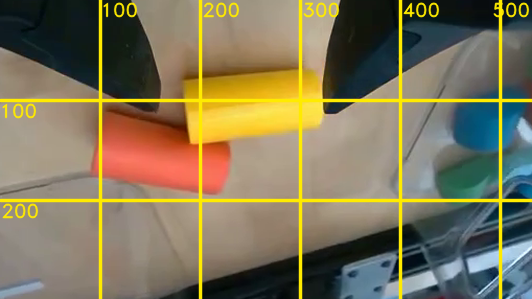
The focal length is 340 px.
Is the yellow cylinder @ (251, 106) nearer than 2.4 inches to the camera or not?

nope

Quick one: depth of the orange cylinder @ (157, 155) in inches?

6.0 inches

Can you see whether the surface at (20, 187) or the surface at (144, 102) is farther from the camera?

the surface at (20, 187)

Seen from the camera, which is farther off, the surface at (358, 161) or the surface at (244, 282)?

the surface at (244, 282)

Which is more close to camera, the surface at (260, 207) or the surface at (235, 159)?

the surface at (235, 159)

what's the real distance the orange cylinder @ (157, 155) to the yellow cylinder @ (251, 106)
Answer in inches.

1.9 inches

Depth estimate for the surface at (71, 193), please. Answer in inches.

7.4 inches

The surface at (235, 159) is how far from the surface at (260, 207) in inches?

2.1 inches

